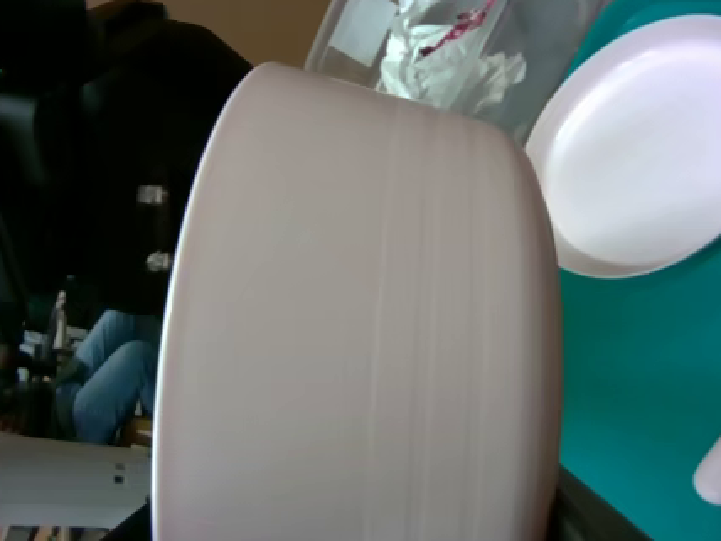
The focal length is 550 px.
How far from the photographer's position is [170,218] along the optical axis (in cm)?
14.0

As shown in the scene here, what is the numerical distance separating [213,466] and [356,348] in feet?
0.071

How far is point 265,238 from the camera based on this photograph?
0.228 feet

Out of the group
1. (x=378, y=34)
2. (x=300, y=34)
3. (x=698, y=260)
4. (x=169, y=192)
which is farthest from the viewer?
(x=300, y=34)

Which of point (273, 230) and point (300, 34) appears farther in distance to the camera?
point (300, 34)

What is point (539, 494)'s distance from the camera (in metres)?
0.070

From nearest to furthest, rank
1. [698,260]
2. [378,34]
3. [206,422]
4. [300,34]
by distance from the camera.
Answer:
[206,422], [698,260], [378,34], [300,34]

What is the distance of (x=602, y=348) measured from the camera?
366 mm

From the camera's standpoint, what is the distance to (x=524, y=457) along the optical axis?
69mm

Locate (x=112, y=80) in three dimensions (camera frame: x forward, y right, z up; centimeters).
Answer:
(12.4, -5.6, 4.3)

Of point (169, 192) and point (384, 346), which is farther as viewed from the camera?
point (169, 192)

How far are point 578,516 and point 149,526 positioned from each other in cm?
5.3

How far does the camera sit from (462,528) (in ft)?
0.220

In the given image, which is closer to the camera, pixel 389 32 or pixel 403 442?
pixel 403 442

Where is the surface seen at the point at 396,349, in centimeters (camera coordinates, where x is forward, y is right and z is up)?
(6.8, 0.5, -1.0)

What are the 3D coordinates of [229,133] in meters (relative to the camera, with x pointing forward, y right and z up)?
(0.076, -0.018, 0.019)

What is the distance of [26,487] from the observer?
0.368 metres

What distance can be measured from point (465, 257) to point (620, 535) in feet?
0.124

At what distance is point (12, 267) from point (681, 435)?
1.111ft

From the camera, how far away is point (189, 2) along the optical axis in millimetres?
779

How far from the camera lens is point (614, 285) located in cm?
37.1

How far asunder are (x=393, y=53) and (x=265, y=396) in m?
0.643

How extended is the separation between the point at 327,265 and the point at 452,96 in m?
0.463
